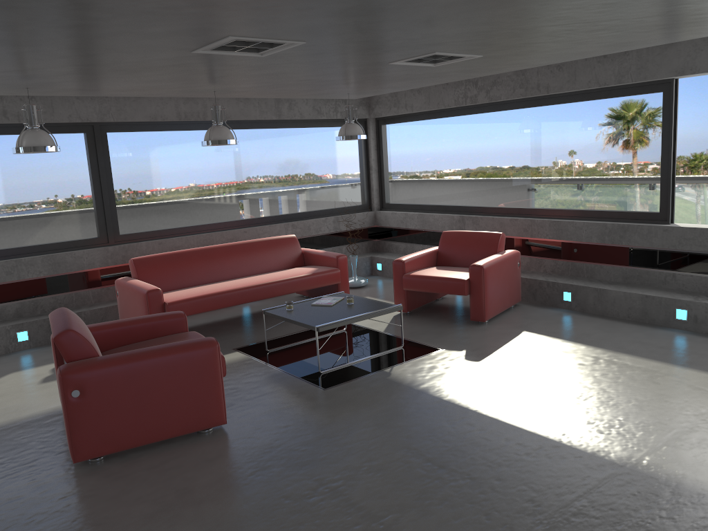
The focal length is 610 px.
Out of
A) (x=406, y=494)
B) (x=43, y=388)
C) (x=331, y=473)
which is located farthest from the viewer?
(x=43, y=388)

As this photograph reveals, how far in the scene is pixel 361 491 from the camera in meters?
3.48

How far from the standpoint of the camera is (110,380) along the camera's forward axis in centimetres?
397

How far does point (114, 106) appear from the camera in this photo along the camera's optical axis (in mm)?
7383

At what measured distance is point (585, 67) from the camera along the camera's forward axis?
683 cm

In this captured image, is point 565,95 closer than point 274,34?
No

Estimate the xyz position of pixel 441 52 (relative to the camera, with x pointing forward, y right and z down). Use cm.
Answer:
(485, 69, -168)

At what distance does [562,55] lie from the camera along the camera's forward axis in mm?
5425

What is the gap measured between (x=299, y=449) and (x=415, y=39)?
2875mm

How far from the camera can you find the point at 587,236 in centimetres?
714

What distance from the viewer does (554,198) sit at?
762 cm

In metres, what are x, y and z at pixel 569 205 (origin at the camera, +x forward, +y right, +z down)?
(7.47, 2.62, -0.73)

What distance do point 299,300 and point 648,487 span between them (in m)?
5.54

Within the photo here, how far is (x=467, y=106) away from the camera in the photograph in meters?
8.37

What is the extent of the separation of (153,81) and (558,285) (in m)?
4.85

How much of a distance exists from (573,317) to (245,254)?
3.98 metres

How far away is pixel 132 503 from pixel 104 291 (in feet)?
14.9

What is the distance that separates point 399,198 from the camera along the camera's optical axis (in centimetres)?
984

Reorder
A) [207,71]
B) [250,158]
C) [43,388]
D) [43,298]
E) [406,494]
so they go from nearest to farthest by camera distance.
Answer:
1. [406,494]
2. [207,71]
3. [43,388]
4. [43,298]
5. [250,158]

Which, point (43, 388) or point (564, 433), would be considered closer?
point (564, 433)

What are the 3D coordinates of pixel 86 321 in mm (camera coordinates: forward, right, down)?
(7130, -3116, 655)

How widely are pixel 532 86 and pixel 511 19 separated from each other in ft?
12.8

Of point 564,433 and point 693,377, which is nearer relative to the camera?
point 564,433
